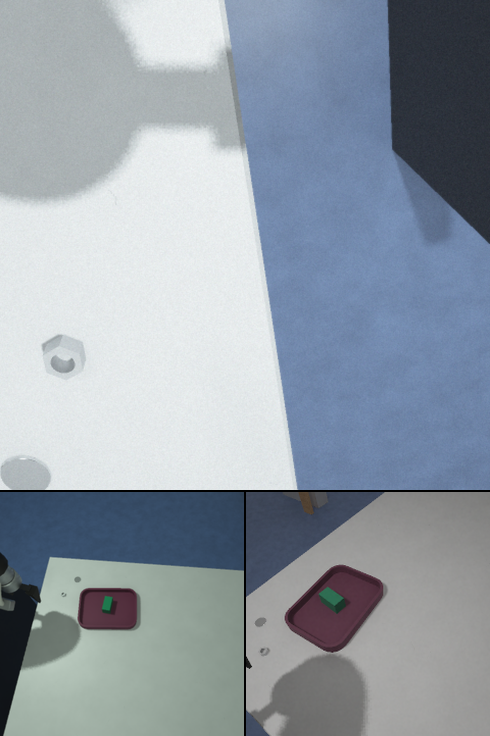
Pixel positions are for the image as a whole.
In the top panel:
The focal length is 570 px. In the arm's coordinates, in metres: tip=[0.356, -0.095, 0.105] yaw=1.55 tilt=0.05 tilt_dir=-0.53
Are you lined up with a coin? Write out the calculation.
Coin: pixel (26, 474)
Where the gripper would land: (214, 146)
Gap right in the image: about -0.087 m
Gap up in the image: about -0.170 m
Image right, in the arm's axes = (cos(yaw), sin(yaw)) = (cos(1.55), sin(1.55)) = (0.021, 1.000)
Image up, in the arm's axes = (-sin(yaw), cos(yaw)) = (-1.000, 0.021)
Move = gap right * image right + gap up * image up = -0.087 * (0.021, 1.000) + (-0.170) * (-1.000, 0.021) = (0.168, -0.091) m
Goal = tip + move = (0.356, -0.095) + (0.168, -0.091) = (0.524, -0.186) m
Distance to move = sqrt(0.168^2 + (-0.091)^2) = 0.191 m
Lined up (within 0.02 m)? 0.191 >= 0.02, so no
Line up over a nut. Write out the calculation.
Nut: pixel (62, 366)
Where the gripper would land: (214, 146)
Gap right in the image: about -0.063 m
Gap up in the image: about -0.099 m
Image right, in the arm's axes = (cos(yaw), sin(yaw)) = (cos(1.55), sin(1.55)) = (0.021, 1.000)
Image up, in the arm's axes = (-sin(yaw), cos(yaw)) = (-1.000, 0.021)
Move = gap right * image right + gap up * image up = -0.063 * (0.021, 1.000) + (-0.099) * (-1.000, 0.021) = (0.098, -0.065) m
Goal = tip + move = (0.356, -0.095) + (0.098, -0.065) = (0.454, -0.160) m
Distance to move = sqrt(0.098^2 + (-0.065)^2) = 0.118 m
Lined up before the move (within 0.02 m)? 0.118 >= 0.02, so no
